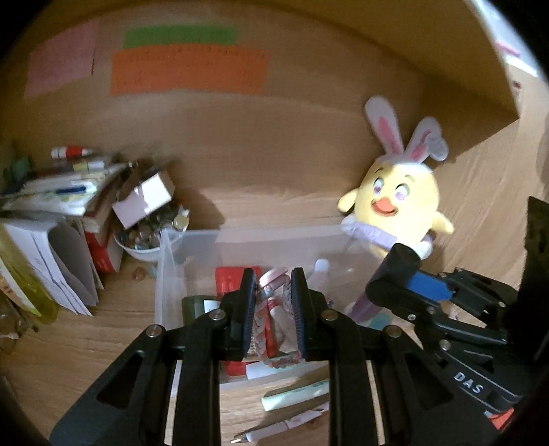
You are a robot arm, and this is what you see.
| measured depth of the pale green tube at pixel (295, 395) (m) | 0.150 |
| more remote of the spot at pixel (299, 217) and the spot at pixel (347, 110) | spot at pixel (299, 217) |
| the spot at pixel (450, 200) depth (m) | 0.281 |
| the spot at pixel (404, 225) depth from viewpoint (m) | 0.275 |
| distant one of the spot at pixel (194, 150), the spot at pixel (143, 110) | spot at pixel (194, 150) |
| dist the spot at pixel (194, 150) to the pale green tube at pixel (295, 395) (m) | 0.314 |
| d(the spot at pixel (450, 200), the spot at pixel (404, 225)) (m) | 0.130 |
